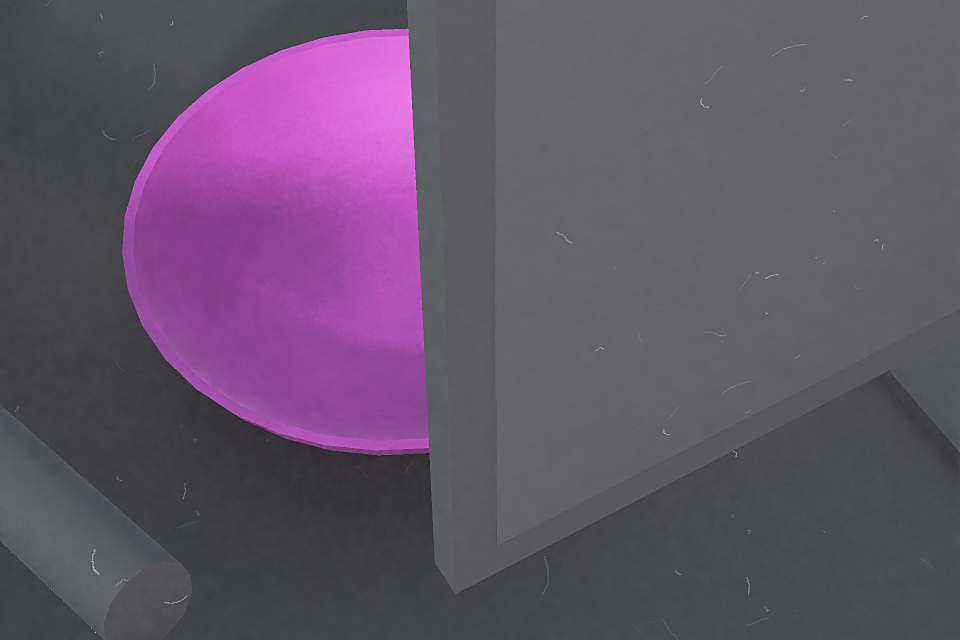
Which one is closer up, the spot at (666,22) or the spot at (26,550)? -> the spot at (666,22)
The spot at (496,51) — depth? -> 287 millimetres
Given 200 millimetres, is the spot at (424,282) nearer the camera than that? -> no
What's the camera depth reading for the spot at (123,361)? -> 604 millimetres
Quick sanity check: the spot at (865,46) more than 200 millimetres out from the camera? -> yes
